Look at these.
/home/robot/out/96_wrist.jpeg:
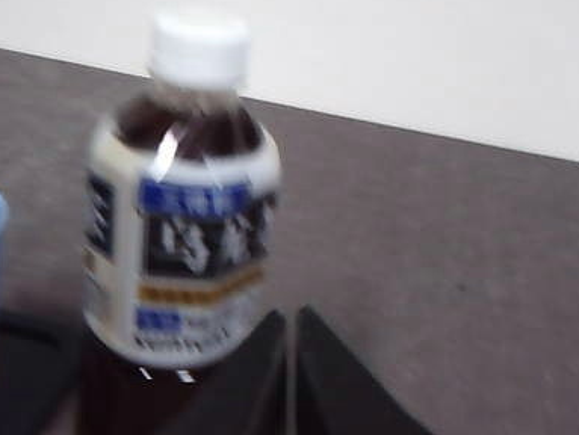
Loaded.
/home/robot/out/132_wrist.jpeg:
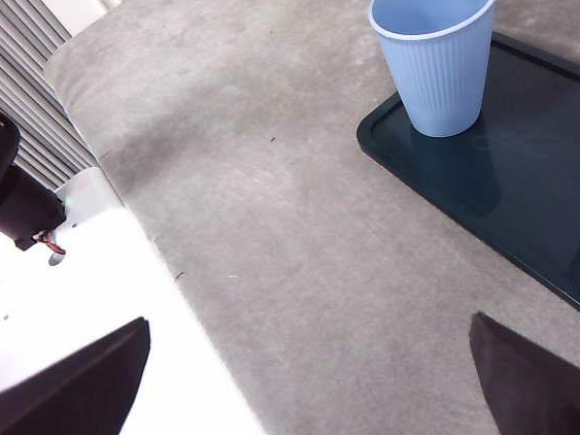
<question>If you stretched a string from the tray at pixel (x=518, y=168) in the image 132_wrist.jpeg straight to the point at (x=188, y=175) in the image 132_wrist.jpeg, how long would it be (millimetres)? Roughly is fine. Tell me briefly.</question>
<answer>~298 mm</answer>
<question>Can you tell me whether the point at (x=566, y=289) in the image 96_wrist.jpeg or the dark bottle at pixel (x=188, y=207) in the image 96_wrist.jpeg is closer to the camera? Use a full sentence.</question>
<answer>The dark bottle at pixel (x=188, y=207) in the image 96_wrist.jpeg is closest.</answer>
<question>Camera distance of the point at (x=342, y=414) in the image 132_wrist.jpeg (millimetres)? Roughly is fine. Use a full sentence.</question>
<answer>The point at (x=342, y=414) in the image 132_wrist.jpeg sits about 286 mm away.</answer>
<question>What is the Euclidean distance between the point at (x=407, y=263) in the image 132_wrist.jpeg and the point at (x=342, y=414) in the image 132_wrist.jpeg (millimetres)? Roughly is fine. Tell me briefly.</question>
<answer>111 mm or so.</answer>
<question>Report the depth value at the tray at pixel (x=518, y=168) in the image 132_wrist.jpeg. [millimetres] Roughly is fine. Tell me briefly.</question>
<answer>It's about 333 mm away.</answer>
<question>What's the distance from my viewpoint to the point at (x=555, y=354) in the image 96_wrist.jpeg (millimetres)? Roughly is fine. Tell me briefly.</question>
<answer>It's 429 mm away.</answer>
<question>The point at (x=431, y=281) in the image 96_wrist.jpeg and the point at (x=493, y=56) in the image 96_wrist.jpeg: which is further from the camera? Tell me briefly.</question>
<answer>The point at (x=493, y=56) in the image 96_wrist.jpeg, by depth.</answer>
